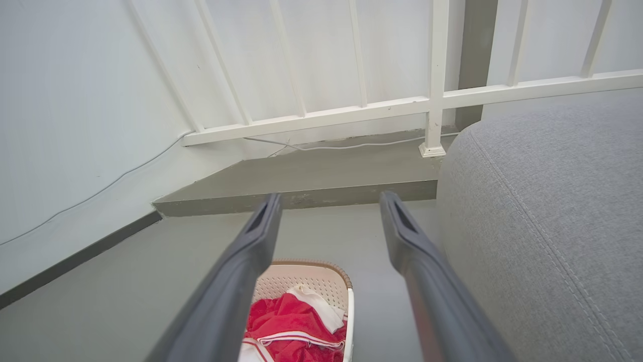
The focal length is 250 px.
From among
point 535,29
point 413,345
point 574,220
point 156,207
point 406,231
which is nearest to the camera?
point 406,231

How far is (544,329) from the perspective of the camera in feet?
0.644

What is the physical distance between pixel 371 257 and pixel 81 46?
3.173 ft

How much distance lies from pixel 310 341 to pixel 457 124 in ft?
2.831

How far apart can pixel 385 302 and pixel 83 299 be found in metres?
0.869

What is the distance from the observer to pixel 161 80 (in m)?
0.778

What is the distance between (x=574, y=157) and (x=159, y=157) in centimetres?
105.1

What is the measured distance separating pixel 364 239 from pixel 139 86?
829 mm

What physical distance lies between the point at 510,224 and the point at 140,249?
1015mm

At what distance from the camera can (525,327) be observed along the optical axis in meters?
0.215

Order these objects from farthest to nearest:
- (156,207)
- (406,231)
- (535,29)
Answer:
(156,207) > (535,29) > (406,231)

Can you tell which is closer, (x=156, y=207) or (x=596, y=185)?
(x=596, y=185)

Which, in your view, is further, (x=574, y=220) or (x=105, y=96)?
(x=105, y=96)

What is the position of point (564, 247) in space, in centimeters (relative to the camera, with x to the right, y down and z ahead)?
(21.7, 6.1, 21.1)

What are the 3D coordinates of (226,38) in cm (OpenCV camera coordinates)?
(-33.4, -49.4, 84.5)

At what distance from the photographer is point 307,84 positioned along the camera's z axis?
3.130ft

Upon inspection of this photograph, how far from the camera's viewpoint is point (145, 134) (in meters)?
0.810

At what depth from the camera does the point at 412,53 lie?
0.847 meters

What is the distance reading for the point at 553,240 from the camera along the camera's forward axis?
0.221m

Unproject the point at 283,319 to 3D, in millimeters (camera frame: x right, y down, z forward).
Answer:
(-72, 260, 452)

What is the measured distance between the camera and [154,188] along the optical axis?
89.1cm

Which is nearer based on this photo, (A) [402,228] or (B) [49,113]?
(A) [402,228]

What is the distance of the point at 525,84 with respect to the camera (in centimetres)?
65.1
